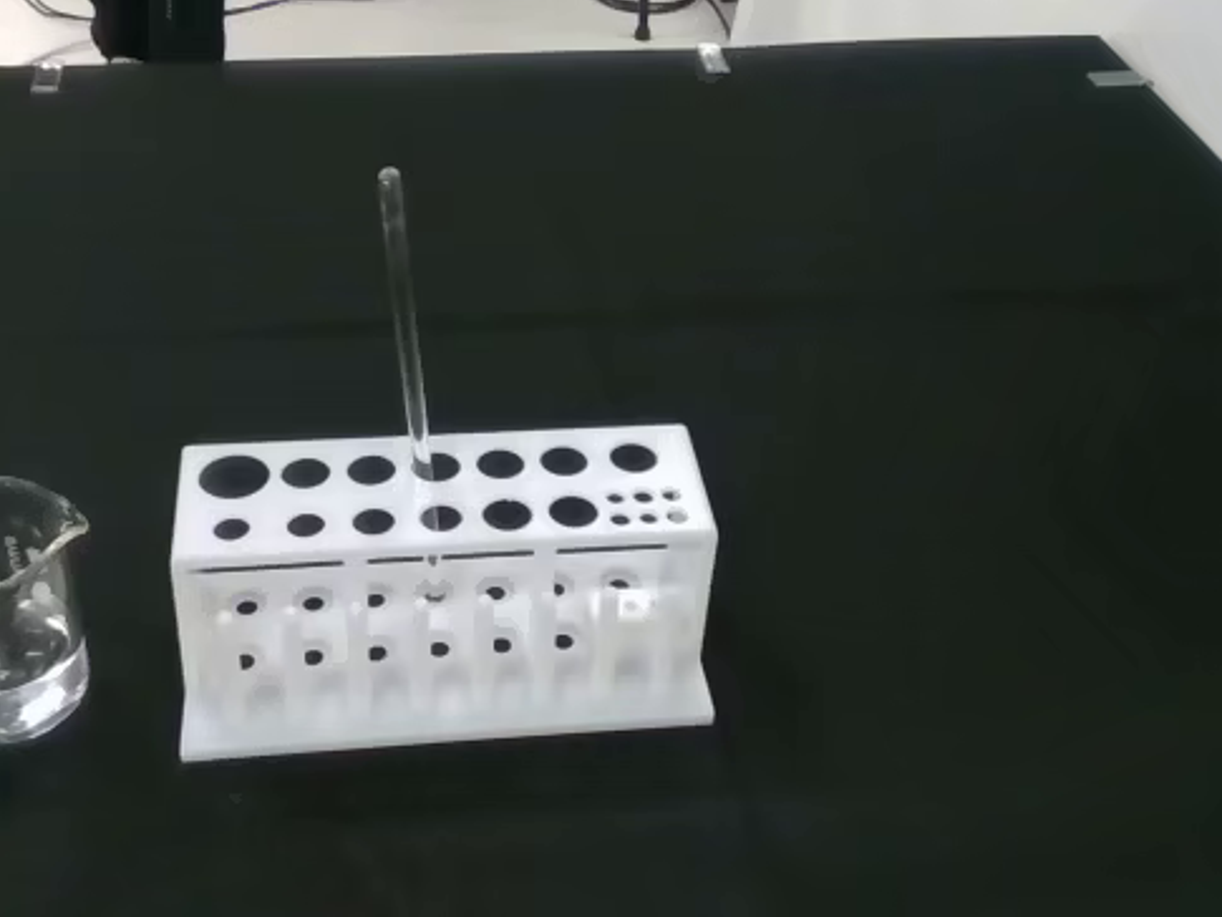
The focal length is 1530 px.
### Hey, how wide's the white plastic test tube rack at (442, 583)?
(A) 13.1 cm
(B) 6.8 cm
A

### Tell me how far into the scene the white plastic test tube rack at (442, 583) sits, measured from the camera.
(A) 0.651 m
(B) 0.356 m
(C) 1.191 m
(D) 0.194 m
A

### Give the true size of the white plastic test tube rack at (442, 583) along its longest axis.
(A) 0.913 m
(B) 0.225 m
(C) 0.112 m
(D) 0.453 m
B

